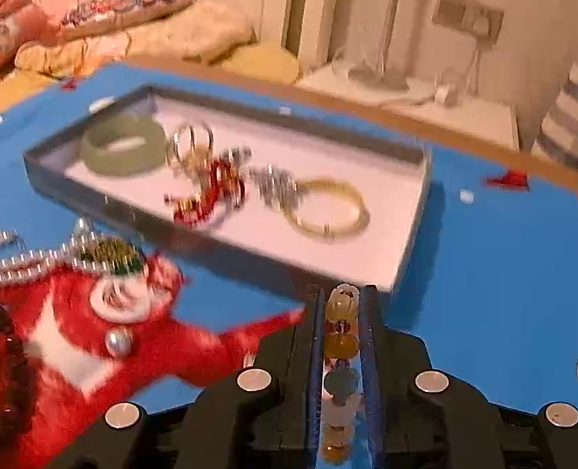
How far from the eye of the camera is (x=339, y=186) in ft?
1.041

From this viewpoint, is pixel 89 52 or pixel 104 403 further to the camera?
pixel 89 52

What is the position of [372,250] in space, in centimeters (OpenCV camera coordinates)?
(5.6, 1.1, 27.8)

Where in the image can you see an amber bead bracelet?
[340, 347]

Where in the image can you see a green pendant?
[113, 256]

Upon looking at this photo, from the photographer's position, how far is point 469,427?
62mm

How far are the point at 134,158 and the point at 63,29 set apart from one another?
925 millimetres

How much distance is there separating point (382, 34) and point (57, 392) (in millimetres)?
1010

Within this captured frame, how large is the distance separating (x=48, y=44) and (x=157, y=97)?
933 mm

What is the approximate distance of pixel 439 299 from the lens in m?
0.248

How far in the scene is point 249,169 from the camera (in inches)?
12.95

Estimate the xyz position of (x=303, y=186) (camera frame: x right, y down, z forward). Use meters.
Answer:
(0.011, -0.036, 0.319)

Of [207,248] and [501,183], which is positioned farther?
[501,183]

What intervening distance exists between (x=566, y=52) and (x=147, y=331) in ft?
3.585

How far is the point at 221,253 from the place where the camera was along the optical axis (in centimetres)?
24.0

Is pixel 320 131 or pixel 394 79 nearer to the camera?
pixel 320 131

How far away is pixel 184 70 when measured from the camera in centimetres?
51.6

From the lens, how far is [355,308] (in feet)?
0.378

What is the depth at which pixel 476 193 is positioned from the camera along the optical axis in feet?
1.121
